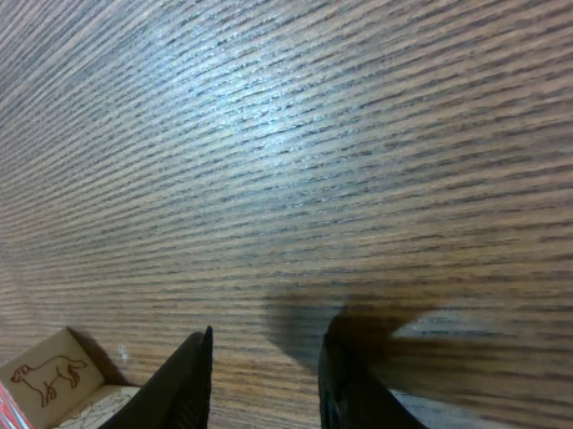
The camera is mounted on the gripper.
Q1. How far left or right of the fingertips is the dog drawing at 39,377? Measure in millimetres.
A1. Left by 85 millimetres.

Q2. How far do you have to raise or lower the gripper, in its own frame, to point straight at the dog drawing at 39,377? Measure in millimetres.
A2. Down by 49 millimetres.

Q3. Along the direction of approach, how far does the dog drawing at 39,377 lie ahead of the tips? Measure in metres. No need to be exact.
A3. 0.04 metres.

